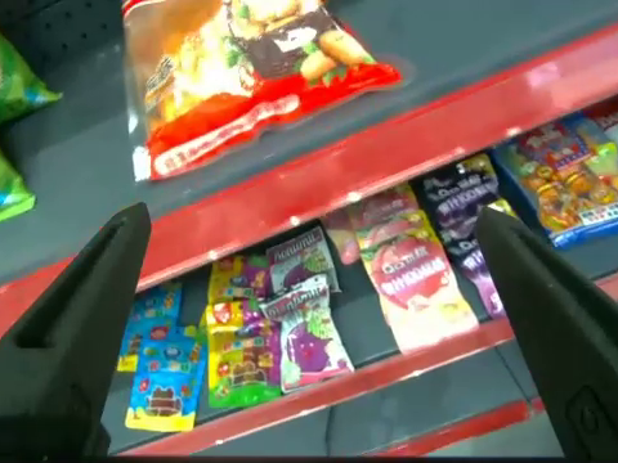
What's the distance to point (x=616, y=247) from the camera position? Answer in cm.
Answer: About 59.6 cm.
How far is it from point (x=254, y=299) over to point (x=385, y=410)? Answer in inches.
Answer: About 17.0 in.
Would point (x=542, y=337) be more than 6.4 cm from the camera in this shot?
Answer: Yes.
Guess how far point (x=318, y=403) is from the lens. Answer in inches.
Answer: About 23.8 in.
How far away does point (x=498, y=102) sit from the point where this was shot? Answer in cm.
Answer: About 26.4 cm.
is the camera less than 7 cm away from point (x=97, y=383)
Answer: No.
